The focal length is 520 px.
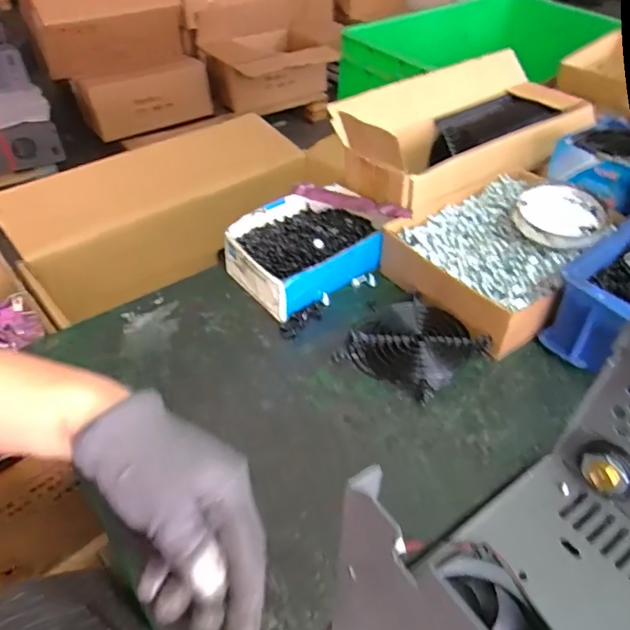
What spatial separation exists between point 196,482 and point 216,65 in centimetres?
237.1

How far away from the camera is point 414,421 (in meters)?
0.42

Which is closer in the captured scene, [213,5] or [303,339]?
[303,339]

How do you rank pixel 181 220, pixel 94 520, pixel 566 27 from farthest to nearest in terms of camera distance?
pixel 566 27 > pixel 181 220 > pixel 94 520

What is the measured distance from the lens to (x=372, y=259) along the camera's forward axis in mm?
536

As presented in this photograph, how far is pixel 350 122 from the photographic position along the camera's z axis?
51.9 centimetres

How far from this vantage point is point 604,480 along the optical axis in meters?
0.34

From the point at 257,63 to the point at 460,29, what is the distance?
129.7 cm

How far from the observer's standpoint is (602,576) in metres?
0.32

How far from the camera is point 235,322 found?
50.0cm

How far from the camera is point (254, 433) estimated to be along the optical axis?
1.359 ft

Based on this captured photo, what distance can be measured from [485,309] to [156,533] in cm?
30.8

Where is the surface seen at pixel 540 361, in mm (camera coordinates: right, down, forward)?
(202, 41, 469)

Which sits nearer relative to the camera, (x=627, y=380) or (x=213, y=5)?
(x=627, y=380)

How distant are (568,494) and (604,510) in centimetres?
2.4

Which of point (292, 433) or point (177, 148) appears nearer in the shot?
point (292, 433)

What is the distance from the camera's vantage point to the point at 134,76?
2128 mm

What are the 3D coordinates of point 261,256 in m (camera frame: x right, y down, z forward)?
(-0.054, -0.058, 0.523)

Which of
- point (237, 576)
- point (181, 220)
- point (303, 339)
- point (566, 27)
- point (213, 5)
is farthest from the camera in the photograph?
point (213, 5)

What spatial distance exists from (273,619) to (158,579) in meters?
0.08

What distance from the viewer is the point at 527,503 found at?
348 millimetres

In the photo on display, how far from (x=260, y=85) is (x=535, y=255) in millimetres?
2092

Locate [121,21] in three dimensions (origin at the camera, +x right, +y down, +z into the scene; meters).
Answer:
(-0.729, -1.106, 1.975)
